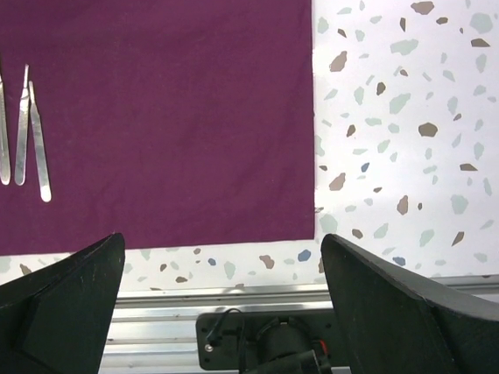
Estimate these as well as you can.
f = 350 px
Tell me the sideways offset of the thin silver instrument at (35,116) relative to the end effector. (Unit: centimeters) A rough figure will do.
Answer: Left by 20 cm.
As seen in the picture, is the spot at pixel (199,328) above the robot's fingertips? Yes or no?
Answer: No.
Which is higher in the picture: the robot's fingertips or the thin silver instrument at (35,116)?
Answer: The thin silver instrument at (35,116).
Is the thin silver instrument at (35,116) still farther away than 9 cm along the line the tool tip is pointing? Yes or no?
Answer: Yes.
